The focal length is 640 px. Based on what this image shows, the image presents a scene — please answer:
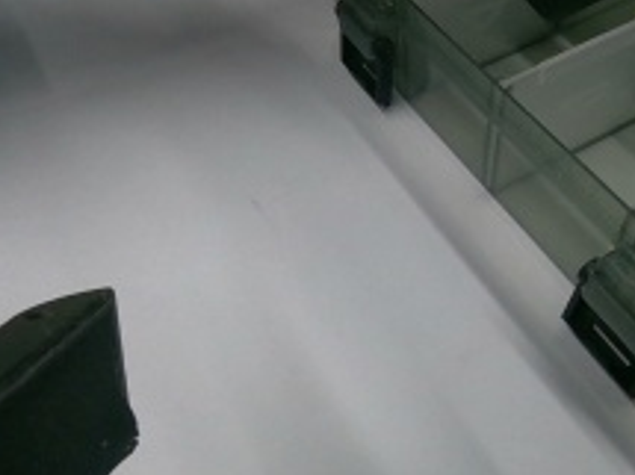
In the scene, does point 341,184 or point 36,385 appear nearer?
point 36,385

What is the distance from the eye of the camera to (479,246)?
0.178 meters

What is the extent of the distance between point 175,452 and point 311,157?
3.87 inches

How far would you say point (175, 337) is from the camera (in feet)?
0.573

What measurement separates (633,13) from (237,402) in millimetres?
160

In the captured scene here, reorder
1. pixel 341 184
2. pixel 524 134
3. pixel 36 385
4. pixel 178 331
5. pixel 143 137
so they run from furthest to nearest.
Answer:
pixel 143 137
pixel 341 184
pixel 178 331
pixel 524 134
pixel 36 385

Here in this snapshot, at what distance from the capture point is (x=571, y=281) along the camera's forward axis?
165 millimetres

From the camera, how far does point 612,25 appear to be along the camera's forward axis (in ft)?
0.648

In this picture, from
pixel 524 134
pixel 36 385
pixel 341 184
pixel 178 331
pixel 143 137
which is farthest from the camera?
pixel 143 137

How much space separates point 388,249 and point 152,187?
79 millimetres

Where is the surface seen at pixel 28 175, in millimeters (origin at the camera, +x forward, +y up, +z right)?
(218, 20, -93)

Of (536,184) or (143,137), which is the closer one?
(536,184)

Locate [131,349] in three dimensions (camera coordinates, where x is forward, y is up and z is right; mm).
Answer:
(174, -30, -49)

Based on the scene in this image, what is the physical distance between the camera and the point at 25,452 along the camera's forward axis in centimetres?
6.8

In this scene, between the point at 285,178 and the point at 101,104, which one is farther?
the point at 101,104

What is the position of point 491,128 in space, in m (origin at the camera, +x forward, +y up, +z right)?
(0.166, 0.028, 0.046)

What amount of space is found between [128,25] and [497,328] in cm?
18.7

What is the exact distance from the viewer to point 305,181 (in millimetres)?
201

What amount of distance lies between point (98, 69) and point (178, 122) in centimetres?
4.6

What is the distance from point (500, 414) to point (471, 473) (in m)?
0.016

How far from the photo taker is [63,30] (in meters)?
0.263

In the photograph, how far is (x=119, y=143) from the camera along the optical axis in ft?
0.729

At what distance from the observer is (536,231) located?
17.0 centimetres
